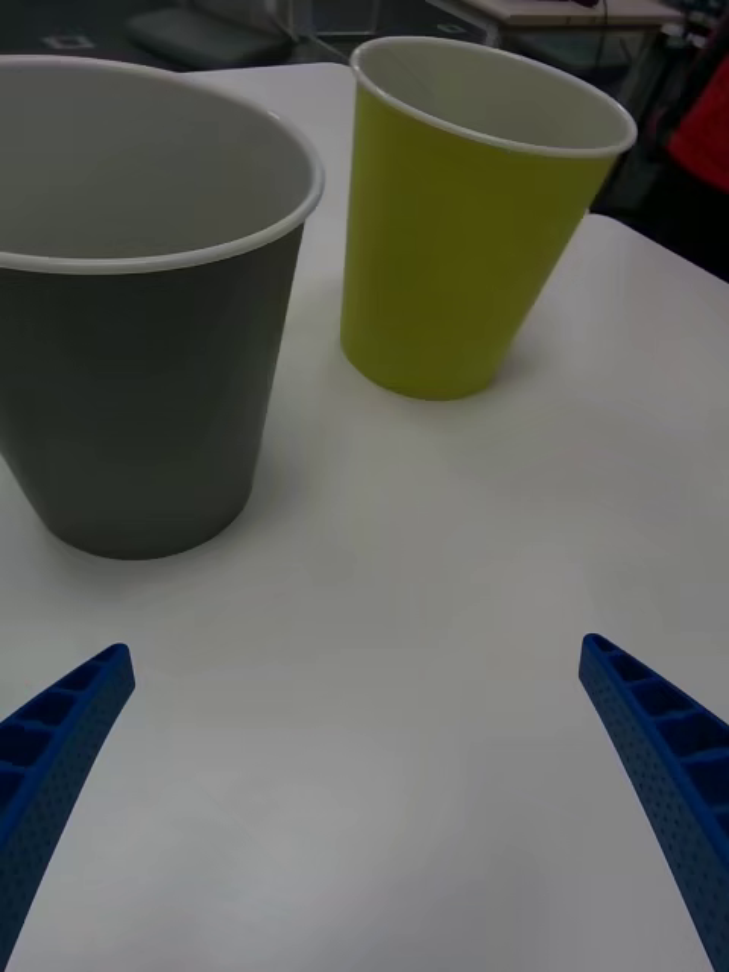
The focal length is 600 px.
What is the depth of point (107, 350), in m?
0.246
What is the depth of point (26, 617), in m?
0.359
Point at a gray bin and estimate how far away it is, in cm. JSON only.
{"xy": [137, 350], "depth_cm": 25.0}
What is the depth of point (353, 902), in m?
0.297
